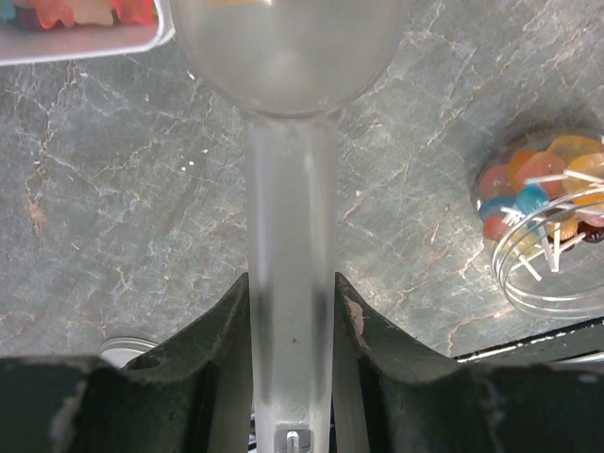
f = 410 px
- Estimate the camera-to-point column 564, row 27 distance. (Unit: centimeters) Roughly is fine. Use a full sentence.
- The distance from the camera to point column 564, row 27 is 18 cm.
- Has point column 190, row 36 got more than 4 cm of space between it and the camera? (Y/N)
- Y
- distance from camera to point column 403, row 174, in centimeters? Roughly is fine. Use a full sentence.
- From the viewpoint of this photo, point column 403, row 174 is 24 cm away.
